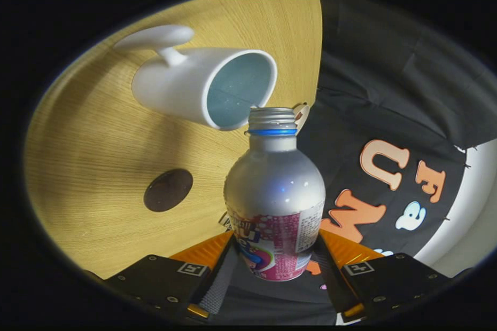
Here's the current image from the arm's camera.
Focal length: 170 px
Prompt: If the bottle at (275, 192) and the cup were accidentally swapped, on which side of the cup would the bottle at (275, 192) then be, right or left? Answer in JSON.
Response: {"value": "left"}

Prompt: A scanner reads this picture one horizontal line at a time, beginning with the bottom line. Which of the bottle at (275, 192) or the cup does it reach first? Answer in JSON.
Response: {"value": "the bottle"}

Prompt: If I drag the bottle at (275, 192) straight toward the cup, which way does it move in the image, left or right? Answer in JSON.
Response: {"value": "left"}

Prompt: Suppose the gripper picks items starting from the bottom of the frame and working up. Which of the bottle at (275, 192) or the cup does it pick first? Answer in JSON.
Response: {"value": "the bottle"}

